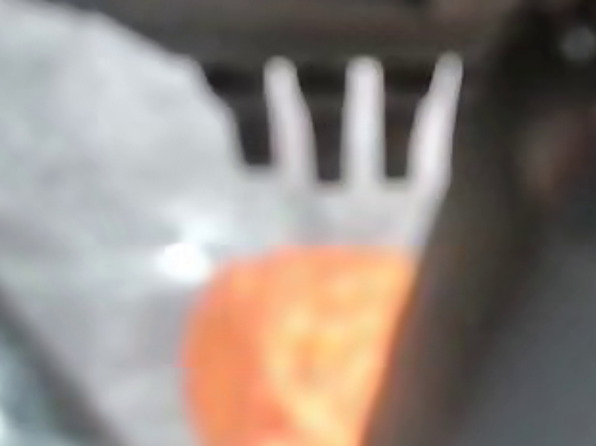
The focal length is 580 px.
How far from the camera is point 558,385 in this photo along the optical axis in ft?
0.193

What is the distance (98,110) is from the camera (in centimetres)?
23.4

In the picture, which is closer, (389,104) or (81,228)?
(389,104)

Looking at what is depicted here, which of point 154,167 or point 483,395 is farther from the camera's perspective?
point 154,167

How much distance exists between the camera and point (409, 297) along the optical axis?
0.072m

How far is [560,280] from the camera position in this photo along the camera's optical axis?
0.172ft

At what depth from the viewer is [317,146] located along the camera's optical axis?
14.9cm

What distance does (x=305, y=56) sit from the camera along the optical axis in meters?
0.071

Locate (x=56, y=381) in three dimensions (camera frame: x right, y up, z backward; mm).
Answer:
(-83, -55, -213)

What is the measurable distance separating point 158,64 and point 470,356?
0.216 m

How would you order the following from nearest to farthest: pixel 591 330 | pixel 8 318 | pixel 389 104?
pixel 591 330 < pixel 389 104 < pixel 8 318

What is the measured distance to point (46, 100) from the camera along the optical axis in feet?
0.738

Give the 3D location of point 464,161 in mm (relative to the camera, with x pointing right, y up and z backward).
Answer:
(18, 7, -61)

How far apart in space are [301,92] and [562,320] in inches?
3.41

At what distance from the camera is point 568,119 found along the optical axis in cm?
4.9

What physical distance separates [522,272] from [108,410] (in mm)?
198

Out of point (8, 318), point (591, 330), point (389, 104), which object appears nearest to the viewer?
point (591, 330)

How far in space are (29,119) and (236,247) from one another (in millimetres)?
89

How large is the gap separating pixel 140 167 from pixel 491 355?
0.660 feet

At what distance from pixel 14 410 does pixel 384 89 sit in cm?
16.3

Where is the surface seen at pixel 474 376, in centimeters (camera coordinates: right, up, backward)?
(2.0, -1.7, -6.2)

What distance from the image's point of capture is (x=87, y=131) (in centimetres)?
23.1
